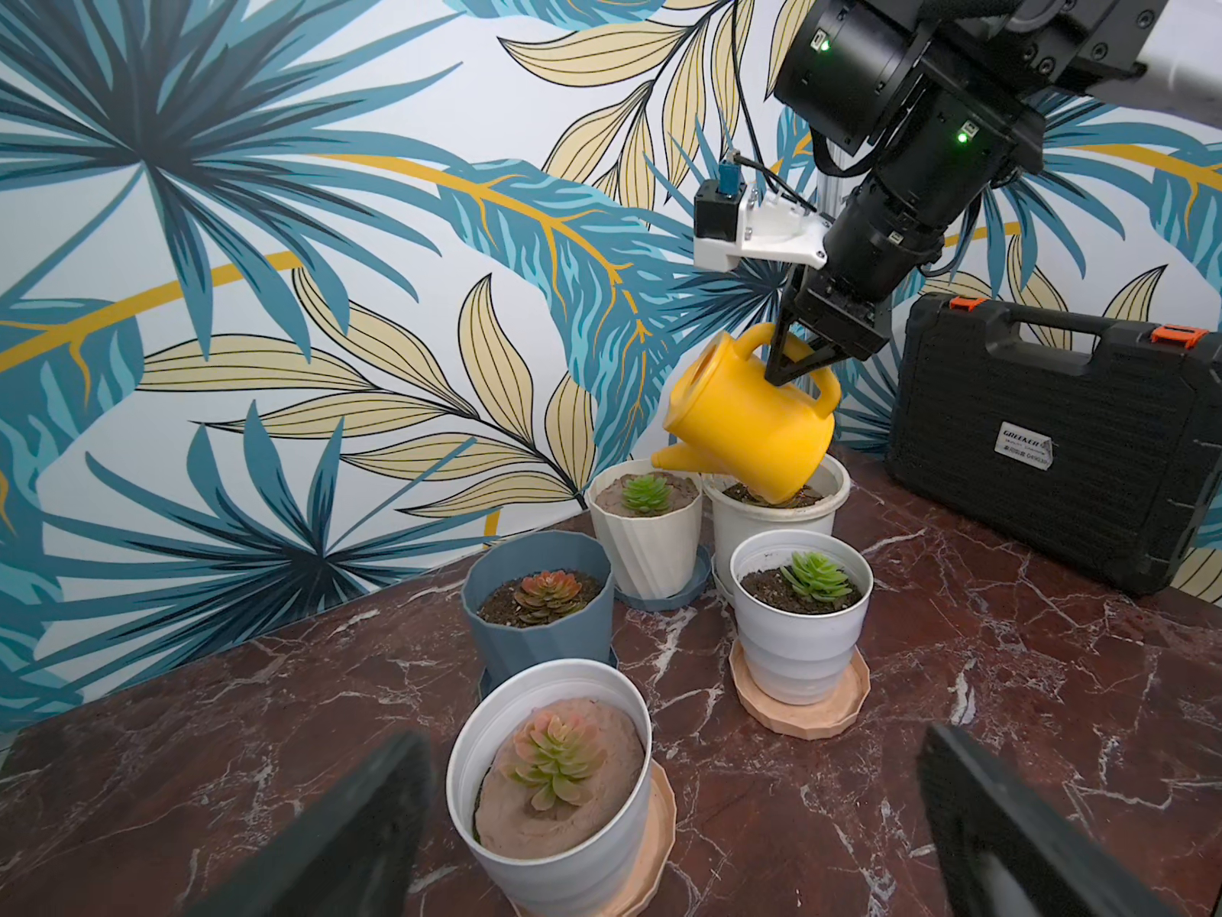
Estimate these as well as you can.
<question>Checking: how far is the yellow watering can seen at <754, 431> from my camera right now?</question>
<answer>Roughly 41.5 centimeters.</answer>
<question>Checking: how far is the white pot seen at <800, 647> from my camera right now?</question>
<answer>Roughly 44.0 centimeters.</answer>
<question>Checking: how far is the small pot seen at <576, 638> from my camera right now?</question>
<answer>Roughly 43.6 centimeters.</answer>
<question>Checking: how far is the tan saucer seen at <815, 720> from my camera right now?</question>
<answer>Roughly 47.0 centimeters.</answer>
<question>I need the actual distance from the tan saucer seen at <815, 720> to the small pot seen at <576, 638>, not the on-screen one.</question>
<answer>Best guess: 23.0 centimeters.</answer>
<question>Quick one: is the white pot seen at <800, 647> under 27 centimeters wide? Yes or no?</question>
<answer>Yes</answer>
